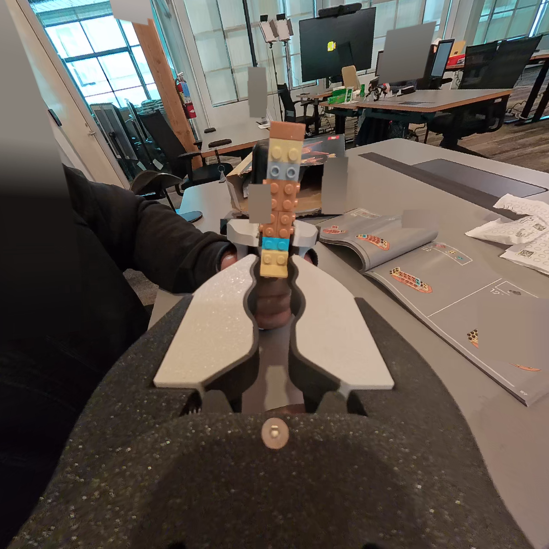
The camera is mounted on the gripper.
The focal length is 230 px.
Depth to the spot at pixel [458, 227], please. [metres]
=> Maybe 0.365 m.
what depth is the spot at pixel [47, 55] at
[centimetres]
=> 274.5 cm, roughly.
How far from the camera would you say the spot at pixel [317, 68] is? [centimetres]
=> 459.8 cm from the camera.
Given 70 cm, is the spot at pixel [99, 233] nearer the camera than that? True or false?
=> true
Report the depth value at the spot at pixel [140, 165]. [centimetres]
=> It's 170.6 cm away.
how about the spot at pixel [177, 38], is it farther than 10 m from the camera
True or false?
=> false
